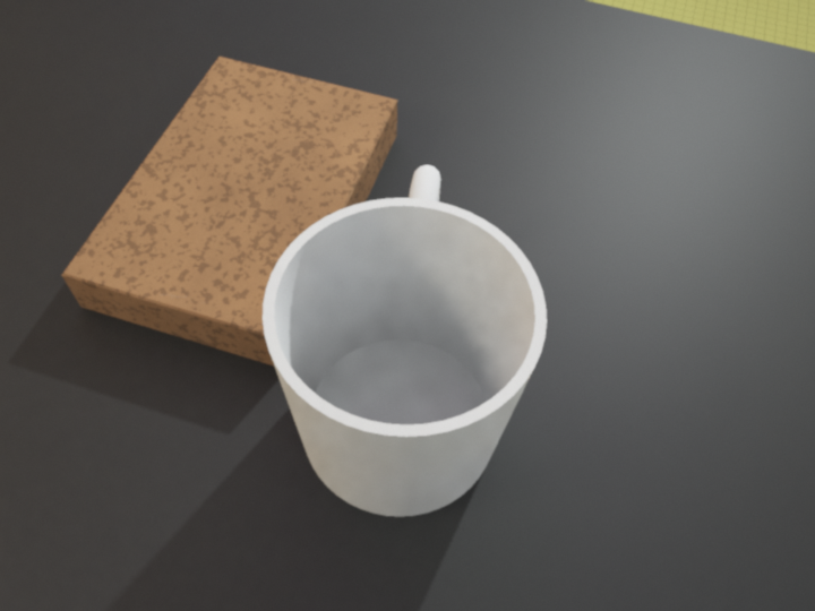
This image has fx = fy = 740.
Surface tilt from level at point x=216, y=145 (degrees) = 0
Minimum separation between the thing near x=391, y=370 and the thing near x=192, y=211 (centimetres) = 1.1
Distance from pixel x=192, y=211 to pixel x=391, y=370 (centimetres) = 10.6
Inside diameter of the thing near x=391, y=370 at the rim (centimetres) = 7.6
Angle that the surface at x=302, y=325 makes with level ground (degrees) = 87
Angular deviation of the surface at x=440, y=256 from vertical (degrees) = 3
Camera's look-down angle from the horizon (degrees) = 57
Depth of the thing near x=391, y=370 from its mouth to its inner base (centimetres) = 7.7
